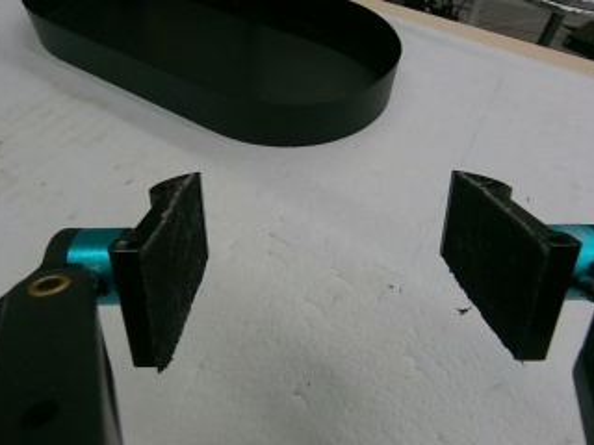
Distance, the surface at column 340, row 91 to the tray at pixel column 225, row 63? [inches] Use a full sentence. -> The estimated distance from the tray at pixel column 225, row 63 to the surface at column 340, row 91 is 3.5 in.
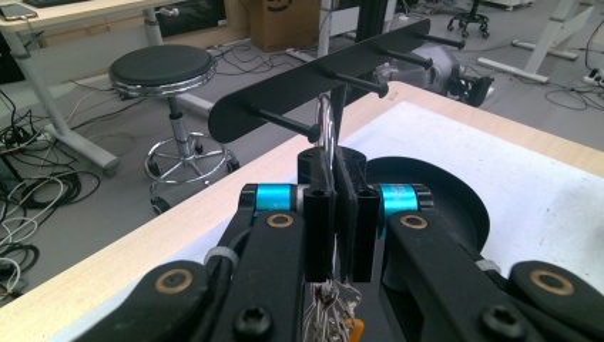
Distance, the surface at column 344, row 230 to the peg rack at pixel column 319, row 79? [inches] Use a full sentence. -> The estimated distance from the peg rack at pixel column 319, row 79 to the surface at column 344, row 230 is 5.0 in.
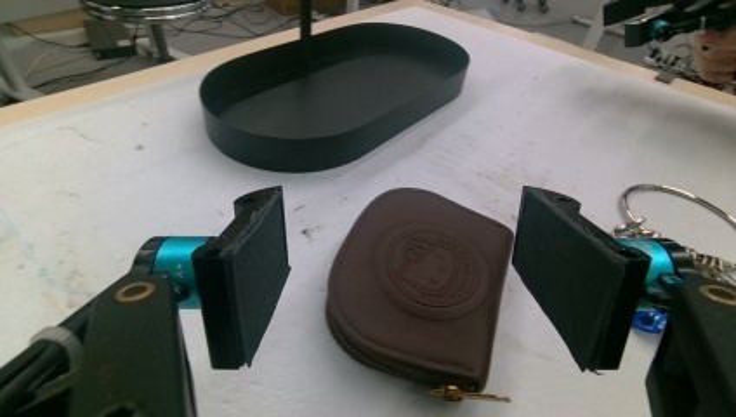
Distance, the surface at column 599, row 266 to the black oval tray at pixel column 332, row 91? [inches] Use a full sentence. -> The estimated distance from the black oval tray at pixel column 332, row 91 to the surface at column 599, row 266 is 13.4 in.
